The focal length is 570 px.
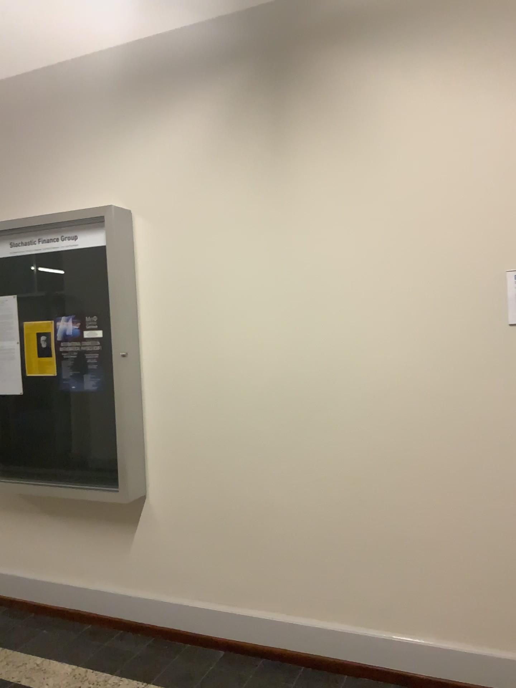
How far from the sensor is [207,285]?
282cm

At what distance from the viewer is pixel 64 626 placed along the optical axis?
3.07 metres

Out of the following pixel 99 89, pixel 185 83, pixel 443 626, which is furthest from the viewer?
pixel 99 89

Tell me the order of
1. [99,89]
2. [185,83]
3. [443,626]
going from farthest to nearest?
[99,89] → [185,83] → [443,626]

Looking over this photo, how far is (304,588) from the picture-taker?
8.74 ft

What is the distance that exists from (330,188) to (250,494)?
4.86 ft

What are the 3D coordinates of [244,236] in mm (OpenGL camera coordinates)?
(-58, 475, -2725)

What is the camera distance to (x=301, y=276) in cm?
262

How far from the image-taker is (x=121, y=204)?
9.80ft

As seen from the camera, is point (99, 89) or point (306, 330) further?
point (99, 89)

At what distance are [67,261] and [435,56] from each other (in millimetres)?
2020

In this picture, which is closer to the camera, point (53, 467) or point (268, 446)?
point (268, 446)

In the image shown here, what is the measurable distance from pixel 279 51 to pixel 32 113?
1495 millimetres

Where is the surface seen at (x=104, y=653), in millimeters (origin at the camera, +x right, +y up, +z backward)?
(-744, -1549, -2807)

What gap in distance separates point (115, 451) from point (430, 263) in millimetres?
1801

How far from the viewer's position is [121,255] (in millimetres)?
2838

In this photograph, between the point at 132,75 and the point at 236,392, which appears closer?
the point at 236,392

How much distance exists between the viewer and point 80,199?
3.11m

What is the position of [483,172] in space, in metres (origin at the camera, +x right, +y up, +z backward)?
(0.90, 0.66, -2.29)

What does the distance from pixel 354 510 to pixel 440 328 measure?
89 centimetres

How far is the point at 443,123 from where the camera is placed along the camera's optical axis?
2344mm

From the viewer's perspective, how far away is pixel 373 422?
2.50 m

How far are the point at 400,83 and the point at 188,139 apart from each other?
3.40ft
